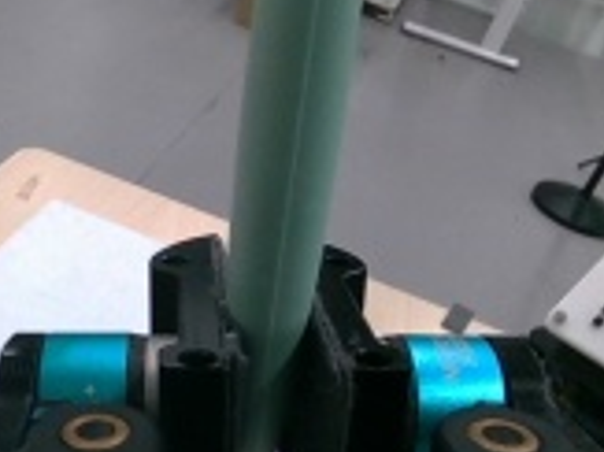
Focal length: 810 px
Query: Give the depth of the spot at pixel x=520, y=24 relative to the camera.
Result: 4.168 m.
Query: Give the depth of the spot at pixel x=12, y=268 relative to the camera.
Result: 0.614 m.
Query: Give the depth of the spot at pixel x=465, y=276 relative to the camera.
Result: 2.080 m.
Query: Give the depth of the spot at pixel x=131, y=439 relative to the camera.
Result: 0.067 m.
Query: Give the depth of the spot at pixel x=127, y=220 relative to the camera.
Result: 0.734 m.
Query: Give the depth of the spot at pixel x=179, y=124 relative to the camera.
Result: 2.288 m.
